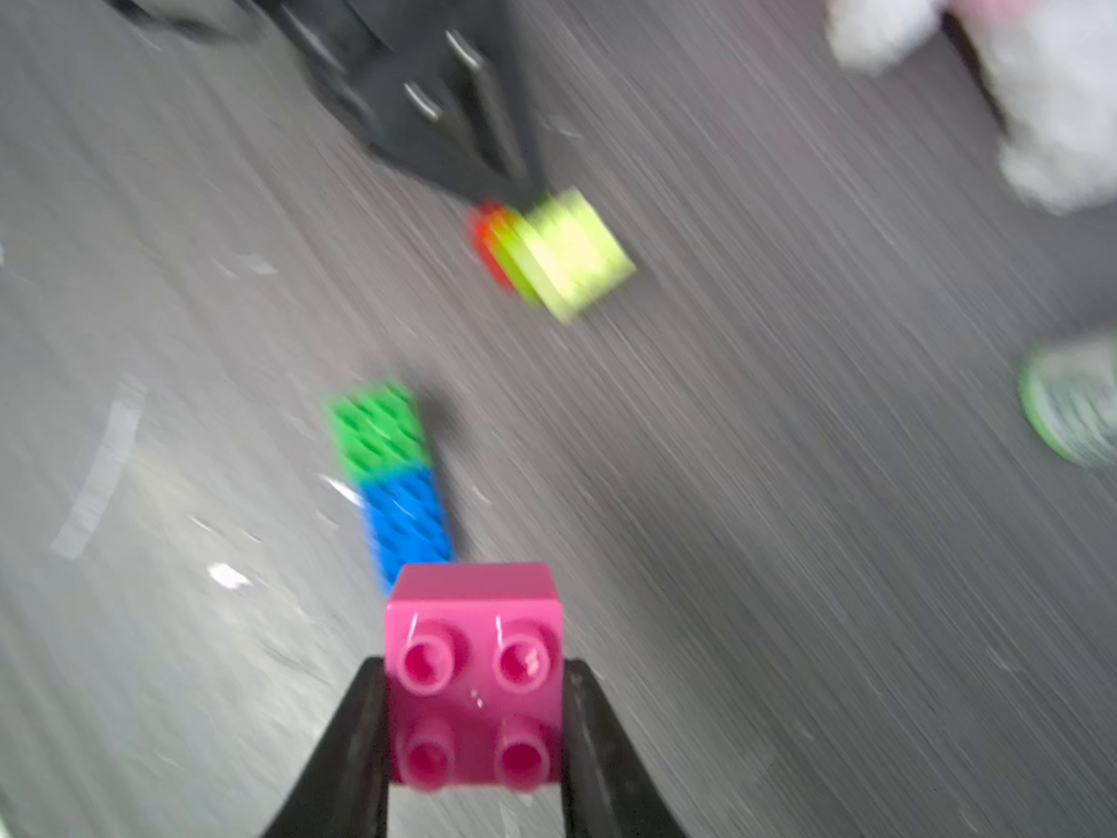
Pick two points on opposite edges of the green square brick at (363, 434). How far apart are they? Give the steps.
Real size ≈ 3.5 cm
Edges: (334, 442), (418, 420)
Size in pixels = √((418 − 334)² + (442 − 420)²) = 87 px
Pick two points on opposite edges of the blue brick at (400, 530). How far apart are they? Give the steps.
Real size ≈ 3.2 cm
Edges: (369, 538), (445, 519)
Size in pixels = √((445 − 369)² + (538 − 519)²) = 78 px
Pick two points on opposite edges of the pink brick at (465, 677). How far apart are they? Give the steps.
Real size ≈ 3.0 cm
Edges: (387, 677), (562, 677)
Size in pixels = 562 − 387 = 175 px
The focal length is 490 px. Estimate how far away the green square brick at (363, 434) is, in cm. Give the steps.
Depth = focal length × real size / size in pixels = 490 × 3.5 / 87 = 19.7 cm
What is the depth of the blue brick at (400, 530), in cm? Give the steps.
Depth = focal length × real size / size in pixels = 490 × 3.2 / 78 = 20.1 cm
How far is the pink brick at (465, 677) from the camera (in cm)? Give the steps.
Depth = focal length × real size / size in pixels = 490 × 3.0 / 175 = 8.4 cm
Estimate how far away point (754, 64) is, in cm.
28.2
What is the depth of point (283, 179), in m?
0.252
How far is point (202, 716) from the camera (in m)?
0.212
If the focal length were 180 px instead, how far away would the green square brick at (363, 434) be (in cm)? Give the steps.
Depth = focal length × real size / size in pixels = 180 × 3.5 / 87 = 7.2 cm
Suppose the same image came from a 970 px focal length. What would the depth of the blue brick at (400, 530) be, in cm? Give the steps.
Depth = focal length × real size / size in pixels = 970 × 3.2 / 78 = 39.8 cm
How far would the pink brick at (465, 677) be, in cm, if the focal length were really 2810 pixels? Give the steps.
Depth = focal length × real size / size in pixels = 2810 × 3.0 / 175 = 48.2 cm
